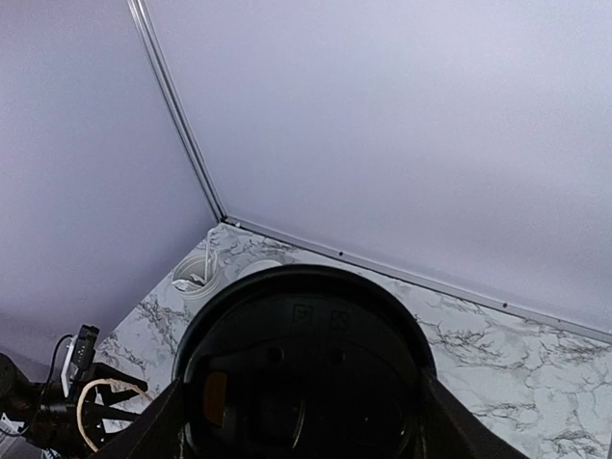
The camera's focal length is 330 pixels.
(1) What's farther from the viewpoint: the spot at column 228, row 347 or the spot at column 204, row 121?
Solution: The spot at column 204, row 121.
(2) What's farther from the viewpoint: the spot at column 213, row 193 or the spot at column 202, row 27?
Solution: The spot at column 213, row 193.
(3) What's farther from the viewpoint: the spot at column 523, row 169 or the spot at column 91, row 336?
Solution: The spot at column 523, row 169.
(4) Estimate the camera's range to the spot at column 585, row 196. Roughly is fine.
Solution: 15 in.
